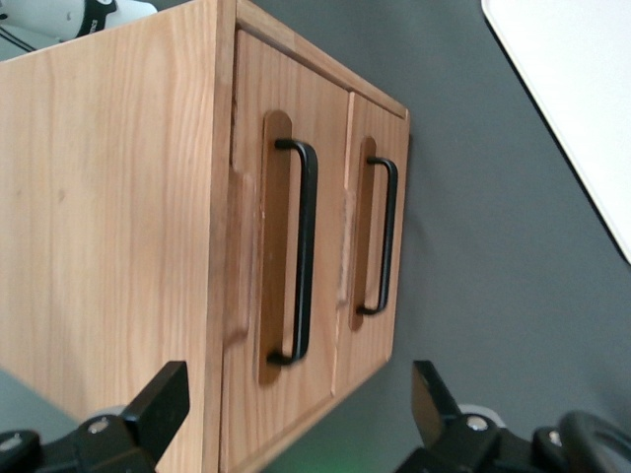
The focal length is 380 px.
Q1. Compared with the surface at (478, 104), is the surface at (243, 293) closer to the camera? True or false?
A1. True

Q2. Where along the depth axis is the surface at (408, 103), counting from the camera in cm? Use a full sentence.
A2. Relative to the camera, the surface at (408, 103) sits at a depth of 50.7 cm.

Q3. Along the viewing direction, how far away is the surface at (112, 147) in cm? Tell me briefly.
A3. The depth at the surface at (112, 147) is 28.4 cm.

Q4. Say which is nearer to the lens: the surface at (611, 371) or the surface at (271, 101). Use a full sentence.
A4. Out of the surface at (611, 371) and the surface at (271, 101), closest to the camera is the surface at (271, 101).

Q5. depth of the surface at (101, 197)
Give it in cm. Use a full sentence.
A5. In this image, the depth of the surface at (101, 197) is roughly 29.7 cm.

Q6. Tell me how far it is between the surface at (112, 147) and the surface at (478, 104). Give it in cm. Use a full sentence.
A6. The distance of the surface at (112, 147) from the surface at (478, 104) is about 40.3 cm.

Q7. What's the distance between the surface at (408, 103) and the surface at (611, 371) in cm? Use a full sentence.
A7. distance from the surface at (408, 103) to the surface at (611, 371) is roughly 39.2 cm

